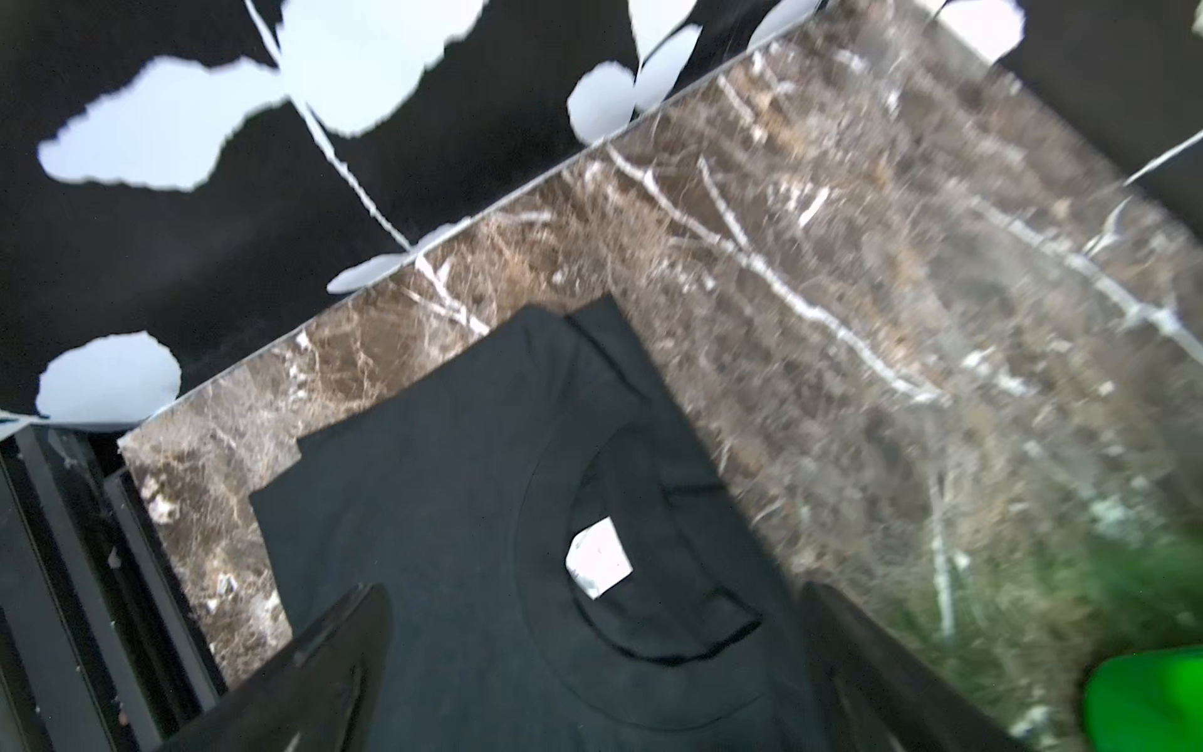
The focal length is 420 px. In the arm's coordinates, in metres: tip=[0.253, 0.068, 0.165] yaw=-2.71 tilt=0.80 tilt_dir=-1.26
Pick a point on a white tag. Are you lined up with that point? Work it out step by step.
White tag: pixel (595, 562)
Spot straight below the gripper: (562, 552)
Gap right in the image ≈ 0.018 m
Gap up in the image ≈ -0.005 m
Image right, in the arm's axes = (cos(yaw), sin(yaw)) = (cos(-2.71), sin(-2.71)) = (-0.908, -0.418)
Image up, in the arm's axes = (-sin(yaw), cos(yaw)) = (0.418, -0.908)
Move = gap right · image right + gap up · image up = 0.018 · (-0.908, -0.418) + (-0.005) · (0.418, -0.908) = (-0.018, -0.003) m
New position = tip + move = (0.253, 0.068) + (-0.018, -0.003) = (0.235, 0.065) m
Length of the move = √((-0.018)² + (-0.003)²) = 0.018 m
Lined up (within 0.02 m)? 0.018 < 0.02, so yes
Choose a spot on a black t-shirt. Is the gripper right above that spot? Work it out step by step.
Black t-shirt: pixel (440, 497)
Spot straight below the gripper: (562, 552)
Gap right in the image ≈ -0.066 m
Gap up in the image ≈ 0.027 m
Image right, in the arm's axes = (cos(yaw), sin(yaw)) = (cos(-2.71), sin(-2.71)) = (-0.908, -0.418)
Image up, in the arm's axes = (-sin(yaw), cos(yaw)) = (0.418, -0.908)
Move = gap right · image right + gap up · image up = -0.066 · (-0.908, -0.418) + 0.027 · (0.418, -0.908) = (0.071, 0.003) m
New position = tip + move = (0.253, 0.068) + (0.071, 0.003) = (0.324, 0.071) m
Length of the move = √(0.071² + 0.003²) = 0.071 m
Lined up (within 0.02 m)? 0.071 ≥ 0.02, so no
